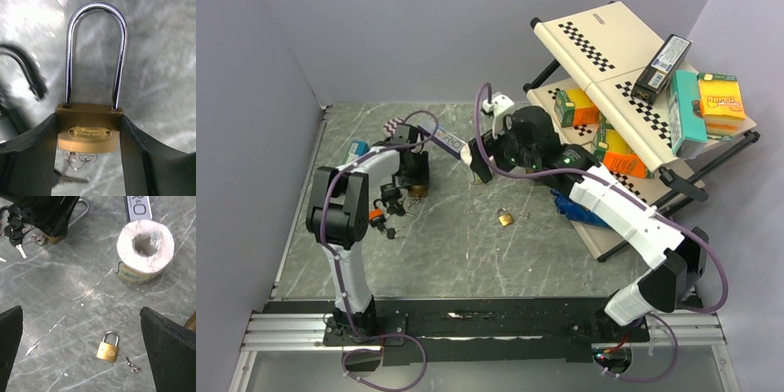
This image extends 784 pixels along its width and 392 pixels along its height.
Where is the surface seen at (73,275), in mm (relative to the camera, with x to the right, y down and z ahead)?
(-53, -41, 440)

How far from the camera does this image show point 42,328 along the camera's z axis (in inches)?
16.62

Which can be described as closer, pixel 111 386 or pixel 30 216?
pixel 30 216

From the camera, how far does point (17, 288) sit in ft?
1.428

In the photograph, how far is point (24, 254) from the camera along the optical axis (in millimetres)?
447

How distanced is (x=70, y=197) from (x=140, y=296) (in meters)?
0.238

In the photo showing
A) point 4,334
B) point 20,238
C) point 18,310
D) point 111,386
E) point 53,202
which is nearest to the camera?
point 4,334

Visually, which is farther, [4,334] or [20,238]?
[20,238]

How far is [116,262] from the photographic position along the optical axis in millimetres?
387

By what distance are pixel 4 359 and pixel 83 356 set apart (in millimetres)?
313

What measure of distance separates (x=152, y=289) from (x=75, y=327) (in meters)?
0.180

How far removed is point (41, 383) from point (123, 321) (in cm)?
20.4

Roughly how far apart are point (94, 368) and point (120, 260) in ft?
0.716

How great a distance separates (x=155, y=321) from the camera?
11.7 cm

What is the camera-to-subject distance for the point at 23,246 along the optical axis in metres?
0.450

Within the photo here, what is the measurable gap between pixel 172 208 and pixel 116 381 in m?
0.393

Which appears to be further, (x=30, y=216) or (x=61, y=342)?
(x=61, y=342)

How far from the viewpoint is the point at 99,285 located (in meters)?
0.436

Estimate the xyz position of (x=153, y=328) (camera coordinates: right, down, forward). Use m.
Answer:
(0.032, 0.020, 0.121)

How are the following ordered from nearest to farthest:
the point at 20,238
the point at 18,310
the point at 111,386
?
the point at 18,310 → the point at 111,386 → the point at 20,238

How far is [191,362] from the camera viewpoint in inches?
3.04

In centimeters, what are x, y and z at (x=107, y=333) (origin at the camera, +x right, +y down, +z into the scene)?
(1.9, 7.9, 41.7)

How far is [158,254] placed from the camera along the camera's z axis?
0.347 m
